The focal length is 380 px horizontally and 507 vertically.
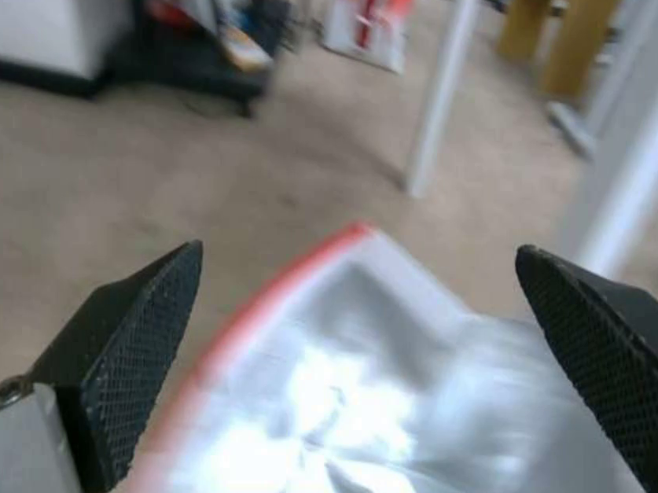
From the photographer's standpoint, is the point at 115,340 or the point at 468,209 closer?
the point at 115,340

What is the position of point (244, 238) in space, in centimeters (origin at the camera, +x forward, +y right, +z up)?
(70.6, -15.3, 1.1)

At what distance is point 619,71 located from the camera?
3.715 ft

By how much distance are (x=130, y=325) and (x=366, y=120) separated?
107.9 centimetres

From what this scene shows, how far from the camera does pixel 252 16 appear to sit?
4.063 feet

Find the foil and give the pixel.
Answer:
(355, 393)

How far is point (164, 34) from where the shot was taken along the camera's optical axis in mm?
1036

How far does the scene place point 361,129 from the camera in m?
1.067

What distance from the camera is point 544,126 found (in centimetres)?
134.0

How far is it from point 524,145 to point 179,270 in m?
1.304

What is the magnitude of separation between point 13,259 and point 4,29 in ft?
1.720

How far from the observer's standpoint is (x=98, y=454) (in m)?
0.069

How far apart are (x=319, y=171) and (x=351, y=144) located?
0.151m

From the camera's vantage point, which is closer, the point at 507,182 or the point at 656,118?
the point at 656,118

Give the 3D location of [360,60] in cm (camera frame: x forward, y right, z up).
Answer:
(139.8, 11.8, 51.1)

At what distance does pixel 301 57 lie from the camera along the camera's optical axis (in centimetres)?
130.7

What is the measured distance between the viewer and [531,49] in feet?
6.123
